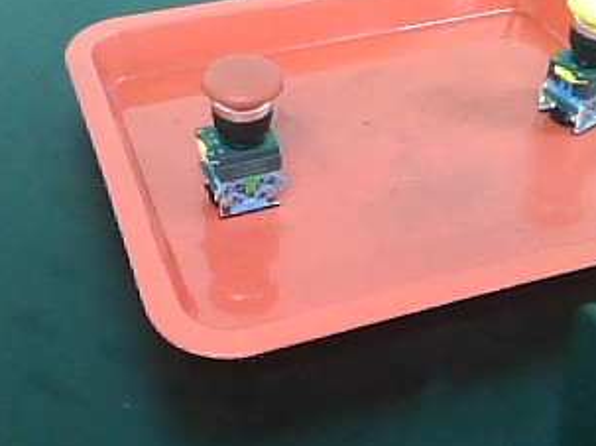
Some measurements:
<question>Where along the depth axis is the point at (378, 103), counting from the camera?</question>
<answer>563 mm.</answer>
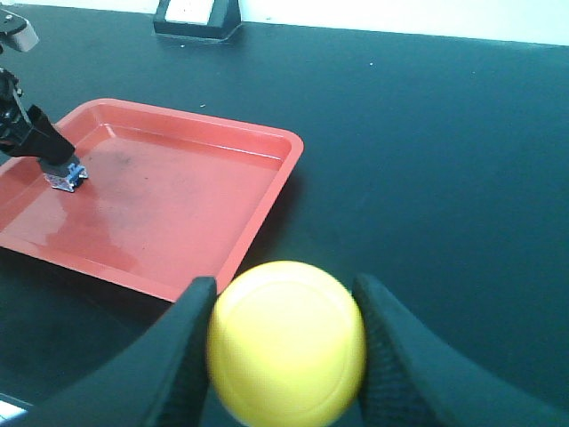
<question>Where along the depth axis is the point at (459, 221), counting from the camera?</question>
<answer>467 mm.</answer>
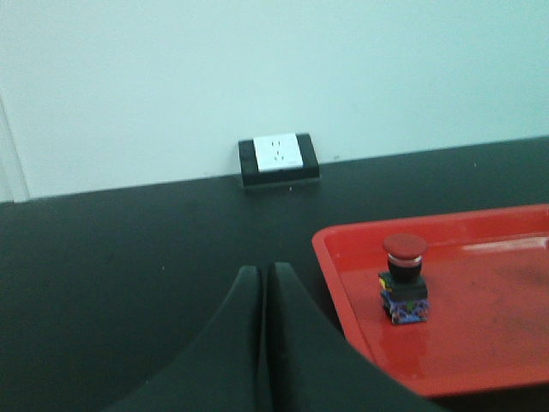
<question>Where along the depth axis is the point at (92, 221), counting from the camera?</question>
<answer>710 mm.</answer>
